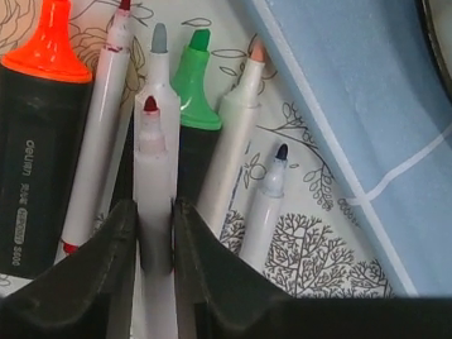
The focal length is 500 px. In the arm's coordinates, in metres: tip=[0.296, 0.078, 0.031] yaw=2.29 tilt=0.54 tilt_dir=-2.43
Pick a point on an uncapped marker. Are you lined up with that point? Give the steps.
Uncapped marker: pixel (155, 135)
Spot straight below the gripper: (154, 211)
Offset right in the picture ≈ 0.000 m
Offset up in the picture ≈ 0.029 m
Picture right, in the arm's axes = (cos(yaw), sin(yaw)) = (cos(2.29), sin(2.29)) = (-0.659, 0.752)
Picture up, in the arm's axes = (-sin(yaw), cos(yaw)) = (-0.752, -0.659)
Move = offset right × picture right + offset up × picture up = 0.000 × (-0.659, 0.752) + 0.029 × (-0.752, -0.659) = (-0.022, -0.019) m
Goal = tip + move = (0.296, 0.078) + (-0.022, -0.019) = (0.274, 0.059) m
Distance to move = √((-0.022)² + (-0.019)²) = 0.029 m
Lined up (within 0.02 m)? 0.029 ≥ 0.02, so no
